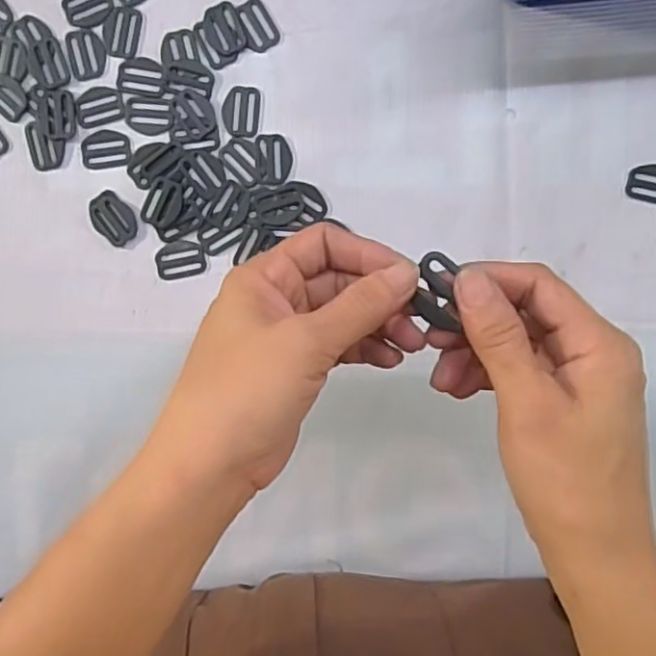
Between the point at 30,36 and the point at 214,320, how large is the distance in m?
0.286

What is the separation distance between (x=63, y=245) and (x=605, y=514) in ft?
1.164

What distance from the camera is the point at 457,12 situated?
407 millimetres

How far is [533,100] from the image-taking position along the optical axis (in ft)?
1.353

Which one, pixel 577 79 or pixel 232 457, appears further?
pixel 577 79

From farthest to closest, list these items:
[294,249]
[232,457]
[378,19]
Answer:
[378,19] → [294,249] → [232,457]

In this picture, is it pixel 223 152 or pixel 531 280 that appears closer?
pixel 531 280

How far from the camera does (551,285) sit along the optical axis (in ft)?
0.820

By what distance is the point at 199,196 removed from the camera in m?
0.418

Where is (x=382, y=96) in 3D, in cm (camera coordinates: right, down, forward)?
(3.6, -15.1, 41.3)

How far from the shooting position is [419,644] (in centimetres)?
34.6

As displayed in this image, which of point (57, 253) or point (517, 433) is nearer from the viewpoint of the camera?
point (517, 433)

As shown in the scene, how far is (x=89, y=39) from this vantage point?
0.404 metres

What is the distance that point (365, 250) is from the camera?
26.4 cm

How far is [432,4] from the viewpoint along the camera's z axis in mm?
406

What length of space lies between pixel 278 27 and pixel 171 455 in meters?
0.299

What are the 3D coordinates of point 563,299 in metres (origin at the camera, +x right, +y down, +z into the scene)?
(0.088, -0.012, 0.247)

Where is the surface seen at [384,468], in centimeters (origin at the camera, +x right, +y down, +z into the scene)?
(3.8, 9.2, 44.6)

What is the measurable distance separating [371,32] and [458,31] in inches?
2.20

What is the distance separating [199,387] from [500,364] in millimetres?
107

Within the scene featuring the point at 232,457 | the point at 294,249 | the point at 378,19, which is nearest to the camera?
the point at 232,457

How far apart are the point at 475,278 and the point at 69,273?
295mm

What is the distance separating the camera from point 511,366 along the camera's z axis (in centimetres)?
23.3
